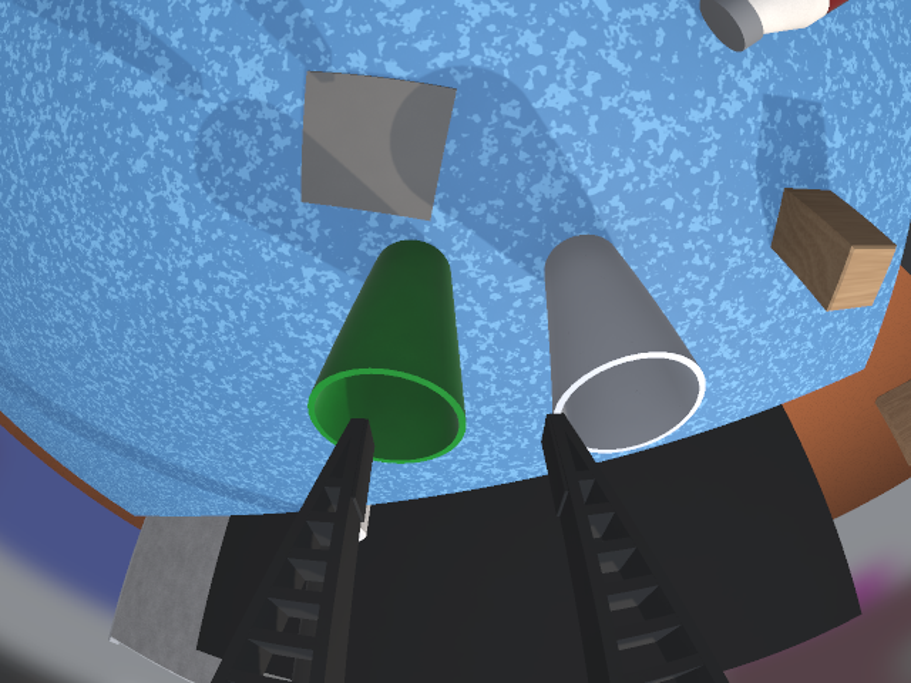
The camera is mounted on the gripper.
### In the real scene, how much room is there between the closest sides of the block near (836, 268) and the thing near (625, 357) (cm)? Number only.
10.6

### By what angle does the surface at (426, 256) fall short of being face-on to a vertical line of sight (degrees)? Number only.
85

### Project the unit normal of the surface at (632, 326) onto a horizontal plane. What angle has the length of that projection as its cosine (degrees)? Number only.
5

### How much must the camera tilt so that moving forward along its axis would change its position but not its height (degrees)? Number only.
47

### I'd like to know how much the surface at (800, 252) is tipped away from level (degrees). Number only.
90

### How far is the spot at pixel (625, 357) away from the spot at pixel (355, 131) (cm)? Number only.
16.4

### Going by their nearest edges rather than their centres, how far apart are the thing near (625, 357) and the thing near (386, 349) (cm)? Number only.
3.6

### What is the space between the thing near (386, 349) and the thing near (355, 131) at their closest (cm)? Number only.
1.5

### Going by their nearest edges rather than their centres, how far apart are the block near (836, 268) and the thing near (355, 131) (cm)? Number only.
20.5

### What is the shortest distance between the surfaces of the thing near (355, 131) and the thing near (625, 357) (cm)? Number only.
7.1

